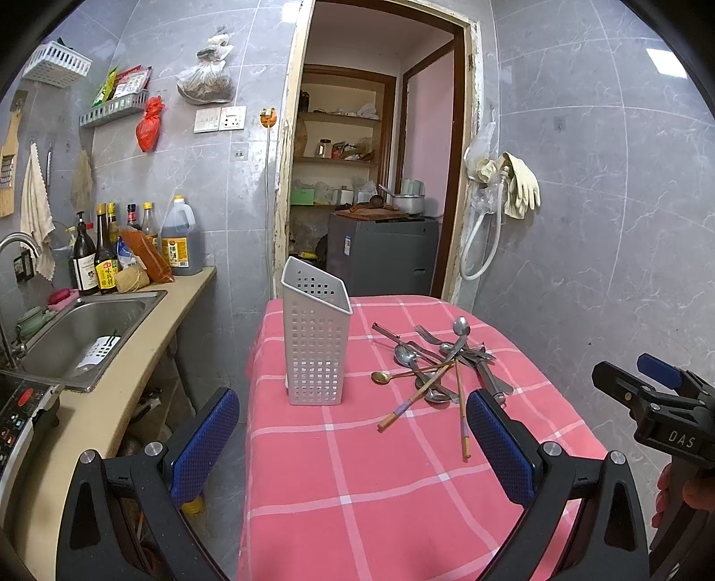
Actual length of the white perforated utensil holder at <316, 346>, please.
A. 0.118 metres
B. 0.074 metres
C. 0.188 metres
C
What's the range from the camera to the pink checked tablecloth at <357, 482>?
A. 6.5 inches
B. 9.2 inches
B
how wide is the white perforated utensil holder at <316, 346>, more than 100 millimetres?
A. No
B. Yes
A
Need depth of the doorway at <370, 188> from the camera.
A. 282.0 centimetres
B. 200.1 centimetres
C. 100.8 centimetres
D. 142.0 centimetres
B
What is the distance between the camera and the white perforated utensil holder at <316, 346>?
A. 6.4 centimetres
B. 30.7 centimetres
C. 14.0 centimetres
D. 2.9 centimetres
B
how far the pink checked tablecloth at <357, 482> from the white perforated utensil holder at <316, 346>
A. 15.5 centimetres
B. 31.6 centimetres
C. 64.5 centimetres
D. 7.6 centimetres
A
